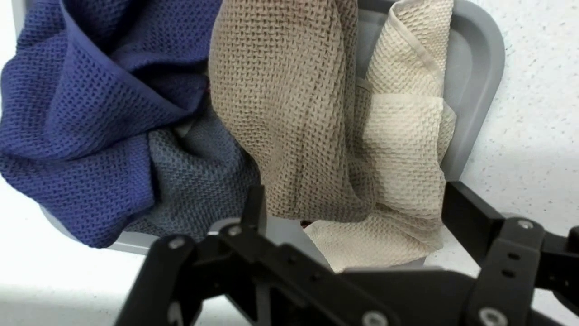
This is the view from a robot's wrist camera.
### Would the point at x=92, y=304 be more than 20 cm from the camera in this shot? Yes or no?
Yes.

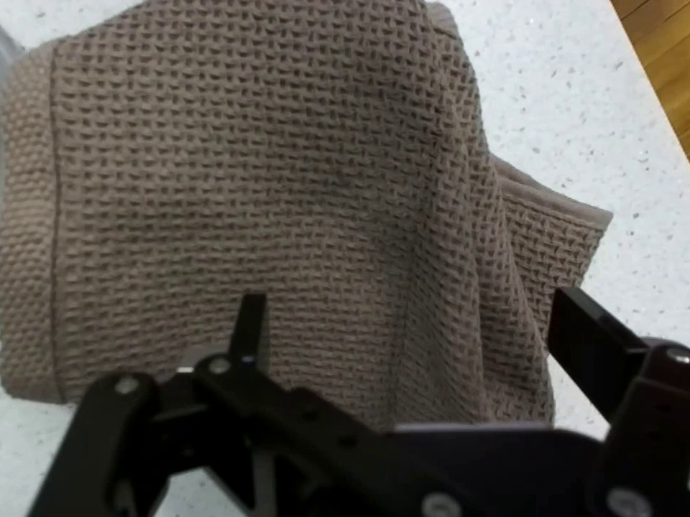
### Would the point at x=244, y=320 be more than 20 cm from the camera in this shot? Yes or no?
No.

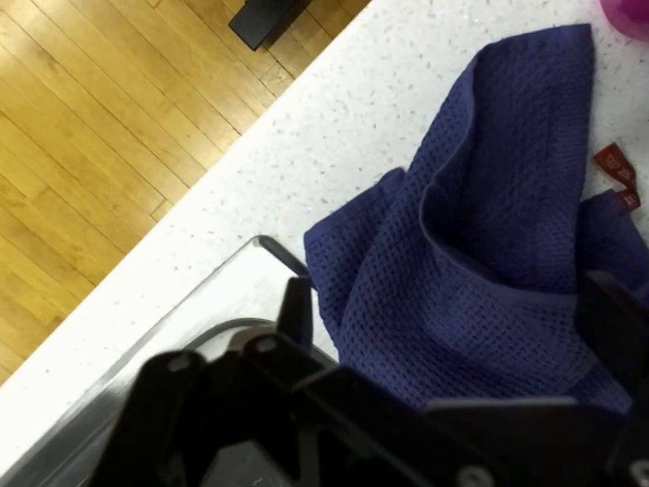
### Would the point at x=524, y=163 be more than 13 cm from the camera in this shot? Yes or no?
Yes.

